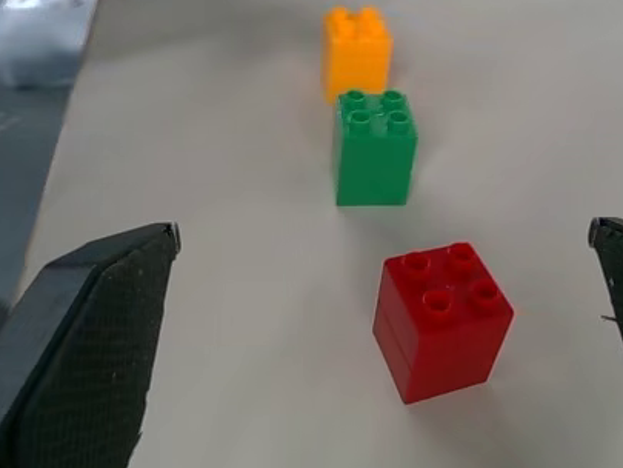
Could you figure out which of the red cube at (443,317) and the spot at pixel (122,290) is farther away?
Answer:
the red cube at (443,317)
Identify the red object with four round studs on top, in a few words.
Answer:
A toy building block
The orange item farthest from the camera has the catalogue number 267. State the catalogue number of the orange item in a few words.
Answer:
Catalogue number 267
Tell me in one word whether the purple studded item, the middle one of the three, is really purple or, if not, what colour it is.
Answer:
Green
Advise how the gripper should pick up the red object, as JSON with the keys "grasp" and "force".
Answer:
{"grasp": "turn the jaws to line up with two opposite flat sides, then close on them", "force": "gentle but firm"}
